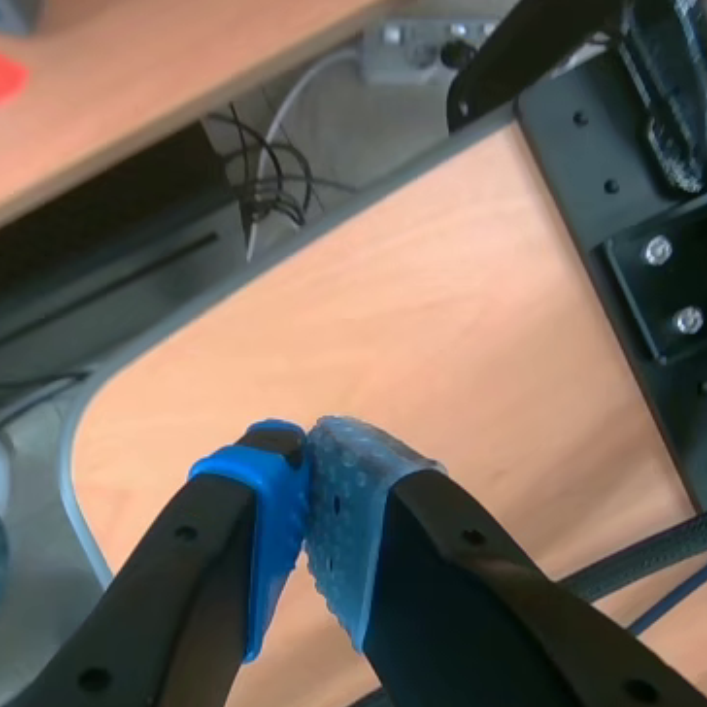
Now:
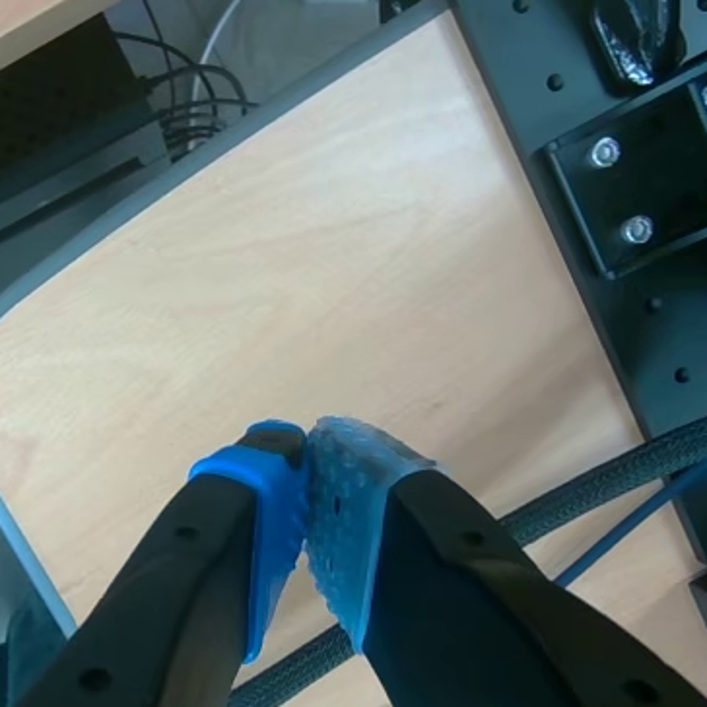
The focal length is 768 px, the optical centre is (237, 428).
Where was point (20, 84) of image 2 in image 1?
[117, 168]
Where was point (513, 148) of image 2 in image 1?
[573, 244]
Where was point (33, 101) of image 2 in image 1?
[128, 183]
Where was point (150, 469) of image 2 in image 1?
hidden
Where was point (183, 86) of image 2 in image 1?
[254, 163]
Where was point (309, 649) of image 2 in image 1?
[374, 698]
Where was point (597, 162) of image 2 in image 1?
[651, 258]
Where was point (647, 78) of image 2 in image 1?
[697, 185]
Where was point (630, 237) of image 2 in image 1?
[681, 327]
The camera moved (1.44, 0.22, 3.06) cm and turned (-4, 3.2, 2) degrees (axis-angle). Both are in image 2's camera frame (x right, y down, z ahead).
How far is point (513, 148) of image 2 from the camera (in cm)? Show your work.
Same point in image 1: (573, 244)
Lens distortion: small
With the camera's turn undone = (573, 244) rotated by (4, -3.2, -2) degrees = (522, 180)
Disparity in y = 180 - 148 = 32 px
Pixels from centre = 180 - 428 = -248 px
Depth = (focal length · move down - pixels from centre · move ahead) / disparity = (768 · 0.22 - (-248) · 3.06) / 32 = (168.96 - (-758.88)) / 32 = 927.84 / 32 = 29.0 cm
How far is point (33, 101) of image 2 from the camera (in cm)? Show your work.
Same point in image 1: (128, 183)
Lens distortion: small
With the camera's turn undone = (128, 183) rotated by (4, -3.2, -2) degrees = (71, 125)
Disparity in x = 71 - 33 = 38 px
Pixels from centre = 71 - 237 = -166 px
Depth = (focal length · move right - pixels from centre · move ahead) / disparity = (768 · 1.44 - (-166) · 3.06) / 38 = (1105.92 - (-507.96)) / 38 = 1613.88 / 38 = 42.5 cm
